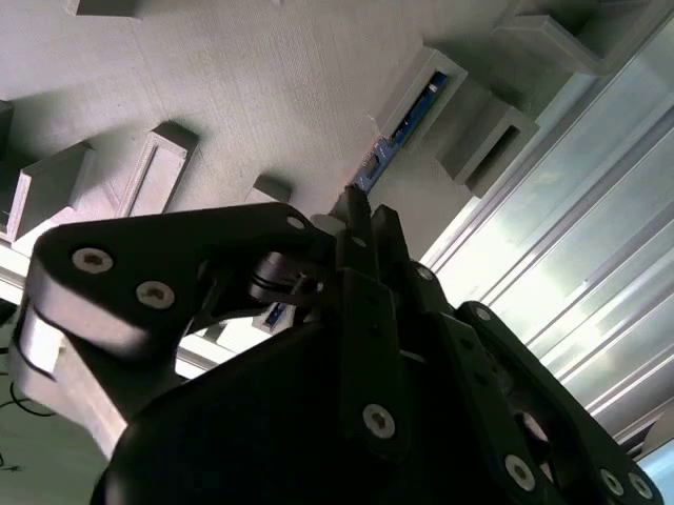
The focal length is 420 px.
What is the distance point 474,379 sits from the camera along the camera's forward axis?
84 millimetres

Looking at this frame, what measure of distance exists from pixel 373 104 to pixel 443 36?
37 millimetres

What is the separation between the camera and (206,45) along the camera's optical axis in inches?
6.44

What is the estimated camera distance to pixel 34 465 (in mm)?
1459

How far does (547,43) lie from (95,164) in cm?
18.9

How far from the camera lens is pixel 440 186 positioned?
0.19m

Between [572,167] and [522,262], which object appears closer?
[572,167]

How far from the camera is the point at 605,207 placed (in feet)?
0.67

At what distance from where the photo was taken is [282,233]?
10.9 centimetres

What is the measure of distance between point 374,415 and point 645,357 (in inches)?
10.30

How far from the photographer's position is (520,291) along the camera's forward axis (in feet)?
0.75

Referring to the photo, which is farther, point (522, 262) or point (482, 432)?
point (522, 262)

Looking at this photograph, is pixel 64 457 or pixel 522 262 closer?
pixel 522 262

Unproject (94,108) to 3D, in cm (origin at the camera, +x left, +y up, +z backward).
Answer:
(10.3, 6.0, -17.6)

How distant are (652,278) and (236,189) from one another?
22.5 centimetres

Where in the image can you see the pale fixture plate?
[158,176]

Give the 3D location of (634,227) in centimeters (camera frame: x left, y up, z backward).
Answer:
(-15.2, 1.1, -21.0)

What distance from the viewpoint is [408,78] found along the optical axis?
159 mm
